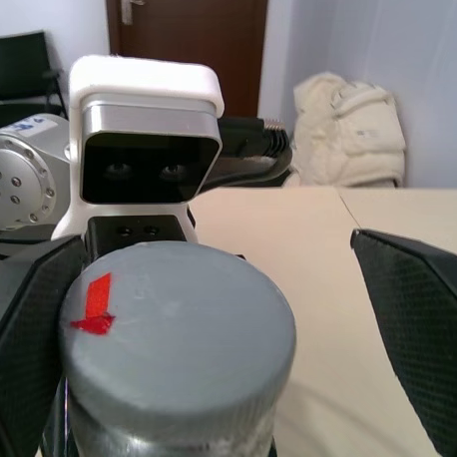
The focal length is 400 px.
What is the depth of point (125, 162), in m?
0.12
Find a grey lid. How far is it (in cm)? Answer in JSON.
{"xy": [192, 362], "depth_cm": 6.7}
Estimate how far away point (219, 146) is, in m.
0.12
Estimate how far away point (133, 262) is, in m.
0.09
